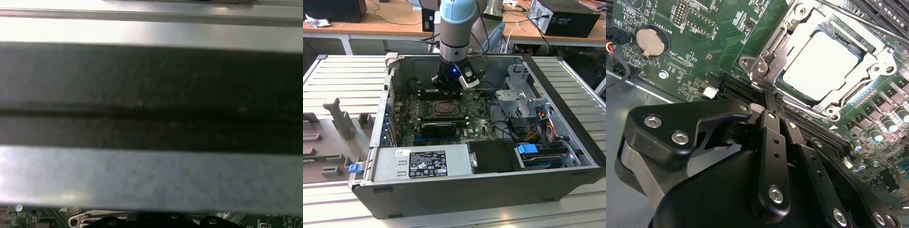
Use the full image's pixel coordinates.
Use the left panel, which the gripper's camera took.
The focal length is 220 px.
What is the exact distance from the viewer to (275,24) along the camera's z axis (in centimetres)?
22.2

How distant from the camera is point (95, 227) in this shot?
110 mm

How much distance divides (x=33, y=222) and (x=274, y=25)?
0.284 metres

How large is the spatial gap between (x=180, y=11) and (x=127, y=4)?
5.3 centimetres

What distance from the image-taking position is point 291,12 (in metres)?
0.222

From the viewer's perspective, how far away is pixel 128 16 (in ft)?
0.717

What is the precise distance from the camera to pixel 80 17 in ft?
0.703

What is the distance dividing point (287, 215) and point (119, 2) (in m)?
0.242

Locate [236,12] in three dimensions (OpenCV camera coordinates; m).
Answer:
(0.085, -0.102, 0.219)

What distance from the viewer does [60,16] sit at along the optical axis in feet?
0.694

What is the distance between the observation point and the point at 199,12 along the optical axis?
0.711 feet

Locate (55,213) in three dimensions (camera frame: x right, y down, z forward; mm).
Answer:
(-75, 77, 162)

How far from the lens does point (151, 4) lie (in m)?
0.216

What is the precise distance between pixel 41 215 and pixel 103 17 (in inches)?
7.44

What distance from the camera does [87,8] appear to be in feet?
0.693

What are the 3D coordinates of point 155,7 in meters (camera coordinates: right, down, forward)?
(0.004, -0.106, 0.216)

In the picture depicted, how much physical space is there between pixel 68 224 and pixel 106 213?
3.1 cm
